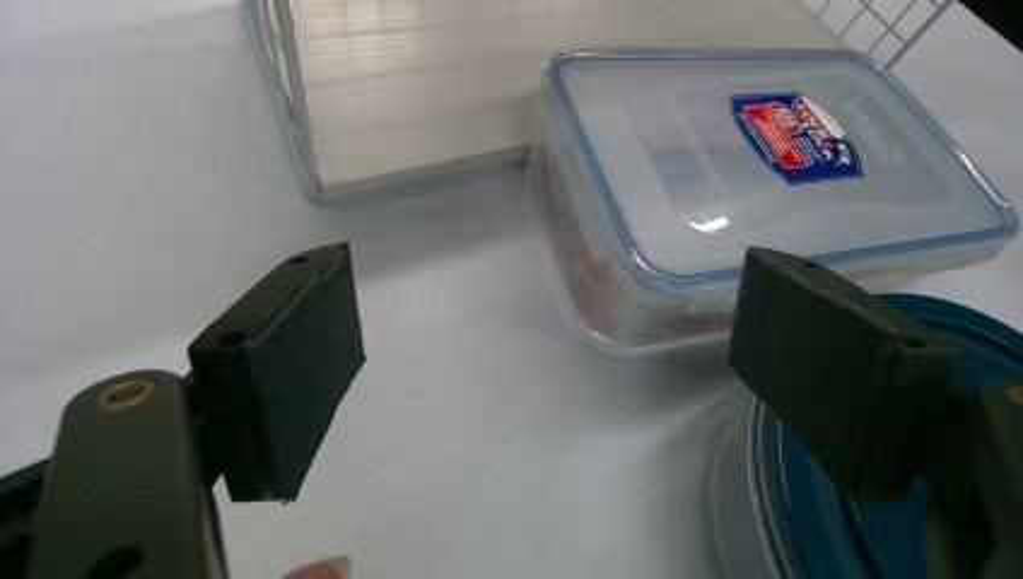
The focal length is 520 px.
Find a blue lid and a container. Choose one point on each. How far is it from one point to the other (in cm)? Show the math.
Blue lid: pixel (848, 539), depth ≈ 13.5 cm
Container: pixel (715, 150), depth ≈ 20.4 cm
Gap in the image plane ≈ 12.0 cm
Depth gap = 20.4 - 13.5 = 6.9 cm
Distance = √(gap in the image plane² + depth gap²) = √(12.0² + 6.9²) = 13.8 cm
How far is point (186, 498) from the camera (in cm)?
5.2
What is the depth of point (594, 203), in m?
0.187
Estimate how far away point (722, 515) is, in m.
0.190
